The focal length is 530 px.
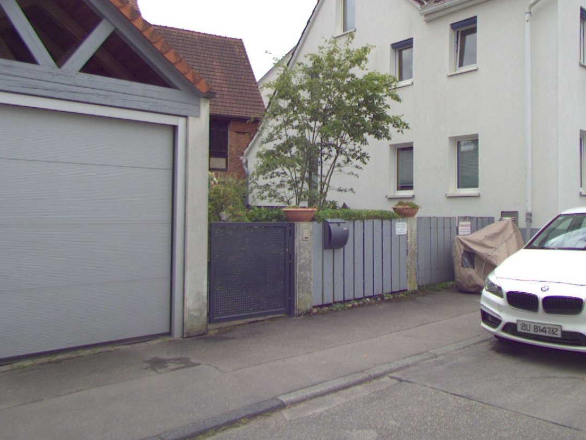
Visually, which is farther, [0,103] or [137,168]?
[137,168]

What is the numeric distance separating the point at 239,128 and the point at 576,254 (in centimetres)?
2577

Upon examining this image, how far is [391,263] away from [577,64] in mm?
5602

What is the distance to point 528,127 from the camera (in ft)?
32.6

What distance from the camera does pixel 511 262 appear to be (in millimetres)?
5725

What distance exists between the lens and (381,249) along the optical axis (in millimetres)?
8311

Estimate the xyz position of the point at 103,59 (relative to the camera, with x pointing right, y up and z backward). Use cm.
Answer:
(-233, 191, -655)

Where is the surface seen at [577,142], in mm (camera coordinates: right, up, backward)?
(5605, 1466, -10038)

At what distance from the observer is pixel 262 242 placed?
7.00 metres

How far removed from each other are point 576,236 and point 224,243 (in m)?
4.72

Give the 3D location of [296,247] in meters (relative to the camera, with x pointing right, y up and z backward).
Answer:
(0.06, -0.36, -7.24)

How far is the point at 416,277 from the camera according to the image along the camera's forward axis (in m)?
8.91

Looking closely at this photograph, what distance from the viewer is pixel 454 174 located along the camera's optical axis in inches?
457

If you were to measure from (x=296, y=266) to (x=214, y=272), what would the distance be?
1.25m

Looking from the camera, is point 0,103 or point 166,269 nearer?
point 0,103

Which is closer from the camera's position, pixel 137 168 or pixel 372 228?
pixel 137 168

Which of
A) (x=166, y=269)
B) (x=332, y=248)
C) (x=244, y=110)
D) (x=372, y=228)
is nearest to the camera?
(x=166, y=269)

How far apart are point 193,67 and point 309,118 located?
4.09 metres

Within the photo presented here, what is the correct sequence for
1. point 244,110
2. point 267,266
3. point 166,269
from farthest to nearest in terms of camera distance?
point 244,110 → point 267,266 → point 166,269

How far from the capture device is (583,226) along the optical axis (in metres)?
6.96

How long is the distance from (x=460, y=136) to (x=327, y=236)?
5478mm

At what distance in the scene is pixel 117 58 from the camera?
262 inches

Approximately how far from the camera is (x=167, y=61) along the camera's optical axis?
6.00 meters
